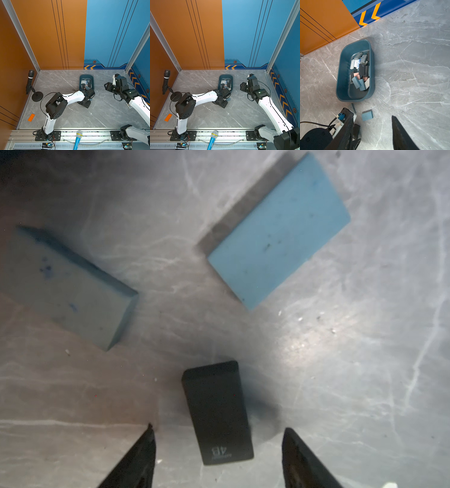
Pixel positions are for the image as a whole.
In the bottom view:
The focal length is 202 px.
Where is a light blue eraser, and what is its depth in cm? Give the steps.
Pixel: (278, 232)
Edges: (256, 206), (307, 260)
Apparent size = √((307 - 256)² + (260 - 206)²) = 74 px
Real size ≈ 2.4 cm
Distance from the camera = focal length × real size / apparent size = 202 × 2.4 / 74 = 6.6 cm
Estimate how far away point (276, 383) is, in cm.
9.4
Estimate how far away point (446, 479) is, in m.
0.110
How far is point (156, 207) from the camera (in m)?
0.075
